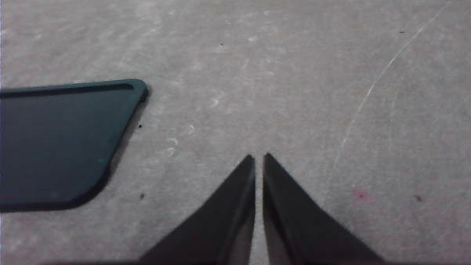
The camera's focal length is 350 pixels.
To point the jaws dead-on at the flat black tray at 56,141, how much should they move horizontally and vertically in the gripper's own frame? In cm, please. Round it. You'd move 18 cm to the left and 9 cm down.
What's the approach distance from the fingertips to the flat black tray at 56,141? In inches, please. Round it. 7 in from the fingertips.
